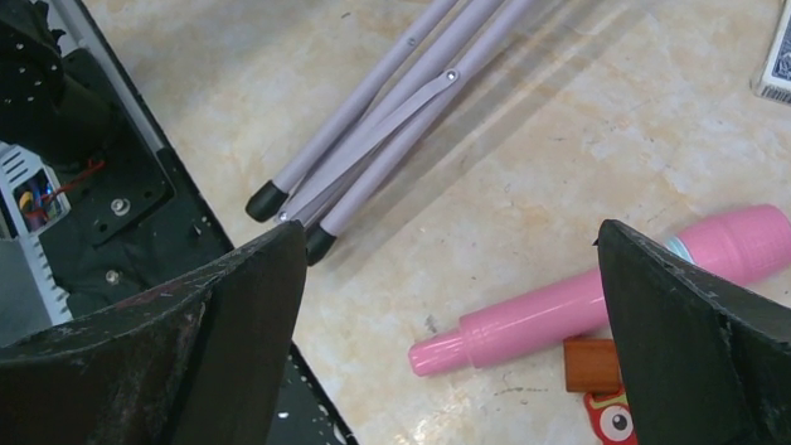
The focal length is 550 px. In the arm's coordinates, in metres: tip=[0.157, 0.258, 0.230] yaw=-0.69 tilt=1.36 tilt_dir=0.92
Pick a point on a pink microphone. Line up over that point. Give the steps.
Pink microphone: at (742, 245)
Going straight down, the gripper lands at: (505, 344)
Offset right in the image ~ 0.136 m
Offset up in the image ~ 0.047 m
Image right, in the arm's axes = (cos(yaw), sin(yaw)) = (cos(-0.69), sin(-0.69)) = (0.771, -0.637)
Image up, in the arm's axes = (-sin(yaw), cos(yaw)) = (0.637, 0.771)
Move = offset right * image right + offset up * image up = 0.136 * (0.771, -0.637) + 0.047 * (0.637, 0.771) = (0.135, -0.050) m
Target = tip + move = (0.157, 0.258) + (0.135, -0.050) = (0.292, 0.208) m
Length of the move = sqrt(0.135**2 + (-0.050)**2) = 0.144 m
Lined up before moving (within 0.02 m)? 0.144 >= 0.02, so no
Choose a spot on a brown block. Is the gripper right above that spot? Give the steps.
Brown block: at (590, 356)
Going straight down, the gripper lands at: (505, 344)
Offset right in the image ~ 0.048 m
Offset up in the image ~ -0.006 m
Image right, in the arm's axes = (cos(yaw), sin(yaw)) = (cos(-0.69), sin(-0.69)) = (0.771, -0.637)
Image up, in the arm's axes = (-sin(yaw), cos(yaw)) = (0.637, 0.771)
Move = offset right * image right + offset up * image up = 0.048 * (0.771, -0.637) + (-0.006) * (0.637, 0.771) = (0.033, -0.035) m
Target = tip + move = (0.157, 0.258) + (0.033, -0.035) = (0.190, 0.223) m
Length of the move = sqrt(0.033**2 + (-0.035)**2) = 0.048 m
Lined up (within 0.02 m)? 0.048 >= 0.02, so no
